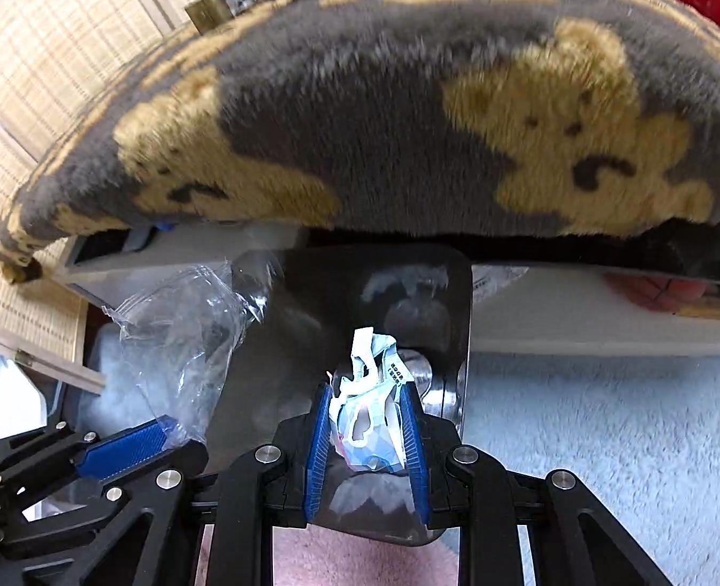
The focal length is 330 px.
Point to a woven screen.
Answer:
[16,120]

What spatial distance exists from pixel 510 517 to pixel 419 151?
121 mm

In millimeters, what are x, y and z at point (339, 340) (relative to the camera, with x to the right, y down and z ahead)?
(-14, 32, 224)

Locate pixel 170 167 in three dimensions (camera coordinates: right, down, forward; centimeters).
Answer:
(-9.5, -6.4, 13.8)

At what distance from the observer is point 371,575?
0.186m

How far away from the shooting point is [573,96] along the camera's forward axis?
0.076 metres

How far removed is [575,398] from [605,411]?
0.051 meters

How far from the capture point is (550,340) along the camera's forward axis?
0.358 meters

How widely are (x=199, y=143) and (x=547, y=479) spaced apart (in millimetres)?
173

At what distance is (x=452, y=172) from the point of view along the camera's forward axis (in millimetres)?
124

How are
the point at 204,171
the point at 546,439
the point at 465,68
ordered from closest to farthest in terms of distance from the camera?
the point at 465,68, the point at 204,171, the point at 546,439

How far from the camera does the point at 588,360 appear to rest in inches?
14.11

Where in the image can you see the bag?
(187,330)

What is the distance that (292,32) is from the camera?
9.8cm

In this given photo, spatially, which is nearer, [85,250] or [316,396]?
[316,396]

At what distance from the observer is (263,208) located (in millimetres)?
167

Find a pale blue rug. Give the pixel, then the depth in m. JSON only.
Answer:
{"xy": [603, 443], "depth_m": 0.305}

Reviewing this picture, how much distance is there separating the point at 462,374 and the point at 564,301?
0.655ft

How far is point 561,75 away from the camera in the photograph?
0.071m

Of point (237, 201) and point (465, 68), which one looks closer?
point (465, 68)
